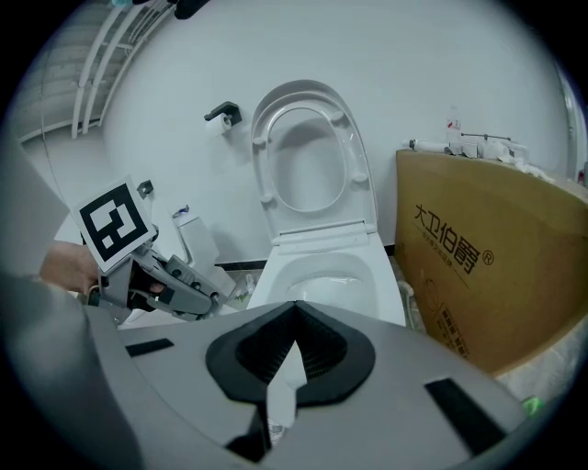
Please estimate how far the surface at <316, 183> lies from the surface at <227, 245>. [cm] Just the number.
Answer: 93.6
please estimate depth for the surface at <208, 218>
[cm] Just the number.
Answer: 98.0
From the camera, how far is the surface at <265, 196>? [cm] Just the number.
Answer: 45.4
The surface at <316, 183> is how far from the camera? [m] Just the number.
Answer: 0.461
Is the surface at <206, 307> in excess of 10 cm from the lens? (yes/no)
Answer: Yes
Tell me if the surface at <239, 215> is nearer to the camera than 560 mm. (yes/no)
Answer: No
